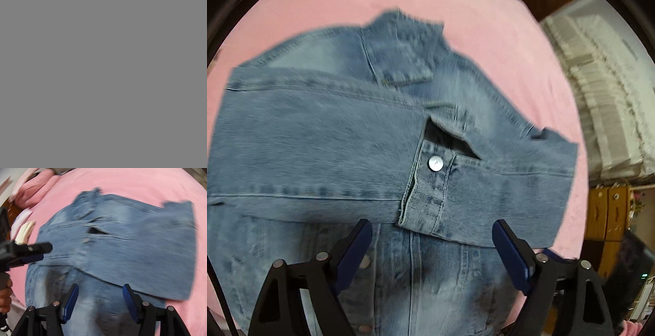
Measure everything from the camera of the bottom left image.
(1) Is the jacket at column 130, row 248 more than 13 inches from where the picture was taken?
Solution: No
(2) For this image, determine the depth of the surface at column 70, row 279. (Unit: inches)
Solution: ~9.2 inches
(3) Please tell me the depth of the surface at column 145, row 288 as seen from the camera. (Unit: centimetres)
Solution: ~16.0 centimetres
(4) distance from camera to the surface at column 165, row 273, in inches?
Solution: ~6.0 inches
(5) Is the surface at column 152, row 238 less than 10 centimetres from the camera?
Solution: No
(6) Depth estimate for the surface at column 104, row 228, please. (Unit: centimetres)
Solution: ~24.9 centimetres
